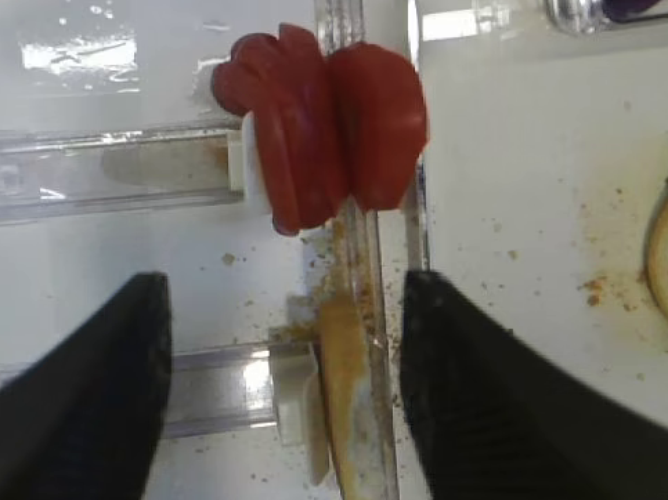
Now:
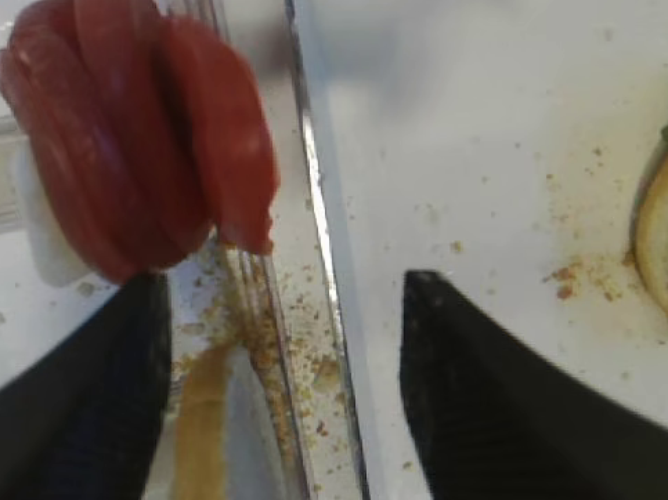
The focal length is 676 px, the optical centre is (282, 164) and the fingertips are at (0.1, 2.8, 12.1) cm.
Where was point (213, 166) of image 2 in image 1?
[378, 141]
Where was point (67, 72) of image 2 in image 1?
[285, 71]
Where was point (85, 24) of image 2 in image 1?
[289, 46]
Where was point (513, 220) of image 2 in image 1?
[555, 237]
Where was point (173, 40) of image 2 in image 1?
[347, 61]
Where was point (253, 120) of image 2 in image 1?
[416, 102]
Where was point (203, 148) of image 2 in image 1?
[371, 130]
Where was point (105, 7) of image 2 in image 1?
[300, 39]
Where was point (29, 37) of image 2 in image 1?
[255, 49]
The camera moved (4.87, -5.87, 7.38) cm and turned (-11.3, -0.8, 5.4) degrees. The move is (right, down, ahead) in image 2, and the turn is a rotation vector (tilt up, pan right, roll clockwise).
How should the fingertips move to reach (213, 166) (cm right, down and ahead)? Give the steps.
In image 1: (378, 141)
Lens distortion: small
Corrected for the turn = (378, 141) rotated by (11.3, 0.8, -5.4) degrees = (381, -5)
Disparity in y = -5 − 166 = -171 px
Pixels from centre = -5 − 164 = -169 px
Depth = (focal length × move down − pixels from centre × move ahead) / disparity = (676 × (-5.87) − (-169) × 7.38) / (-171) = (-3968.12 − (-1247.22)) / (-171) = -2720.9 / (-171) = 15.9 cm
Right of the camera = (x − centre x) × depth / focal length = (213 − 282) × 15.9 / 676 = -1.6 cm
Down from the camera = (y − centre y) × depth / focal length = (166 − 164) × 15.9 / 676 = 0.0 cm
From the fingertips = (right, down, depth) − fingertips = (-1.6, 0.0, 15.9) − (0.1, 2.8, 12.1) = (-1.7, -2.8, 3.8) cm
Between the fingers? no
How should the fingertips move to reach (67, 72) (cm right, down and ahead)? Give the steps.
In image 1: (285, 71)
Lens distortion: small
Corrected for the turn = (285, 71) rotated by (11.3, 0.8, -5.4) degrees = (279, -71)
Disparity in x = 279 − 67 = 212 px
Pixels from centre = 279 − 282 = -3 px
Depth = (focal length × move right − pixels from centre × move ahead) / disparity = (676 × 4.87 − (-3) × 7.38) / 212 = (3292.12 − (-22.14)) / 212 = 3314.26 / 212 = 15.6 cm
Right of the camera = (x − centre x) × depth / focal length = (67 − 282) × 15.6 / 676 = -5.0 cm
Down from the camera = (y − centre y) × depth / focal length = (72 − 164) × 15.6 / 676 = -2.1 cm
From the fingertips = (right, down, depth) − fingertips = (-5.0, -2.1, 15.6) − (0.1, 2.8, 12.1) = (-5.1, -4.9, 3.5) cm
Between the fingers? no
